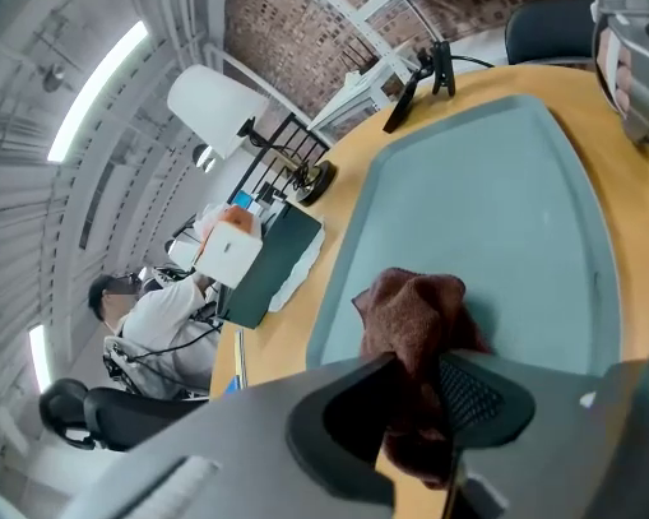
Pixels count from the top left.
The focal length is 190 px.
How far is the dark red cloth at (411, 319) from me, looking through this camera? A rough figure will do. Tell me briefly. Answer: About 103mm.
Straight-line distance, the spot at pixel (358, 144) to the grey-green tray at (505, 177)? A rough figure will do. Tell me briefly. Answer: It comes to 357mm.
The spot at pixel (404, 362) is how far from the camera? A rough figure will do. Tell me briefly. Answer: Estimated at 94mm.
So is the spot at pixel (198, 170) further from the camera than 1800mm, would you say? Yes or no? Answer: Yes
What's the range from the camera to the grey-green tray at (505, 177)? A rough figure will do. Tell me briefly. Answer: 121mm.
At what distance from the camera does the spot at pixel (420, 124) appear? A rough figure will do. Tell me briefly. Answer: The depth is 259mm.
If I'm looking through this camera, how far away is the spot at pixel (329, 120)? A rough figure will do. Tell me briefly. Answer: It's roughly 1184mm from the lens.
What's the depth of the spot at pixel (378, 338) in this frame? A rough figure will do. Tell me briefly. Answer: I'd estimate 112mm.
